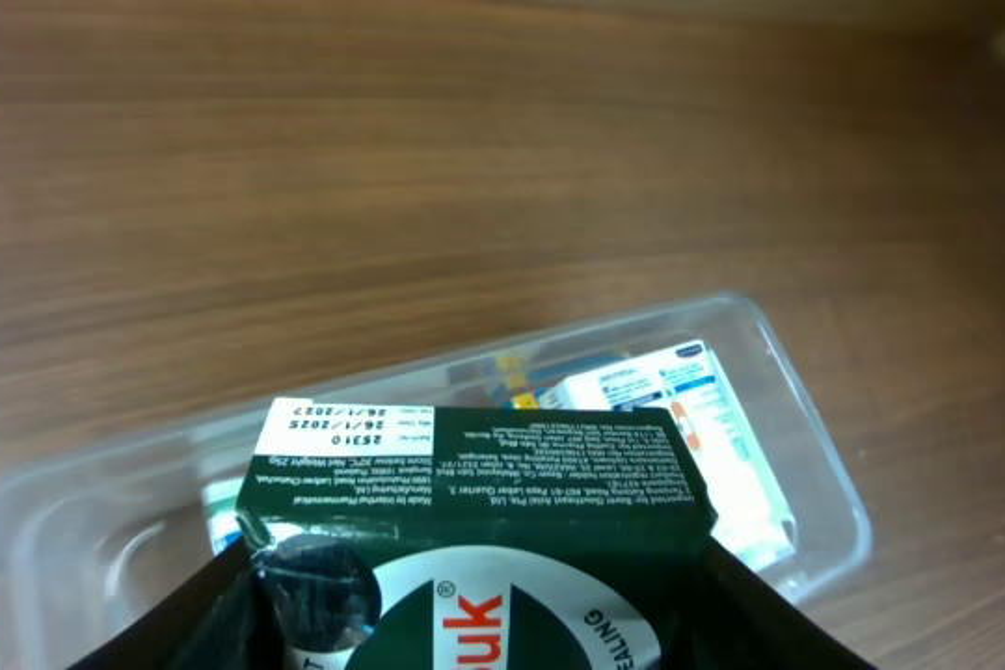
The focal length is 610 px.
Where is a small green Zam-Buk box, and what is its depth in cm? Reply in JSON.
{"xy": [477, 538], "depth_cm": 7.2}
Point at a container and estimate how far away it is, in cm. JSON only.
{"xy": [73, 540], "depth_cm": 24.8}
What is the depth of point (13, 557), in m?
0.170
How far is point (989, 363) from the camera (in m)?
0.488
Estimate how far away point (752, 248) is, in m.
0.449
